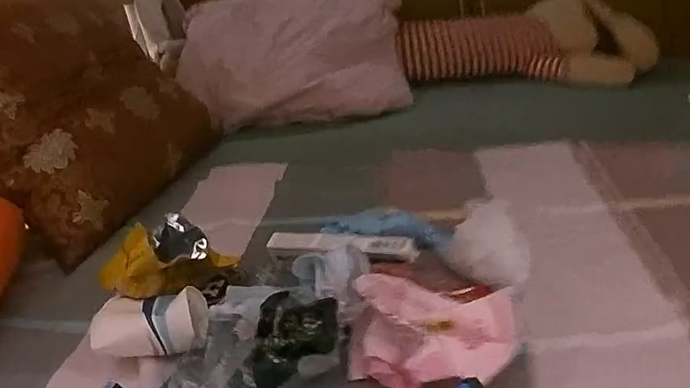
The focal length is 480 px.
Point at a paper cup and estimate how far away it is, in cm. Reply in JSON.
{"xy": [146, 328], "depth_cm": 37.1}
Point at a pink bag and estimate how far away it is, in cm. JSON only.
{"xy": [428, 332], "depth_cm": 30.1}
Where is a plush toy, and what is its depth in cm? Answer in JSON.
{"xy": [538, 46], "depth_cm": 93.7}
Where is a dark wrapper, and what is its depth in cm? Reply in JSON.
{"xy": [299, 336], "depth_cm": 32.0}
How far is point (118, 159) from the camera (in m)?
0.63
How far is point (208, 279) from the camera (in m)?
0.43
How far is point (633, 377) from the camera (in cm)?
27.5
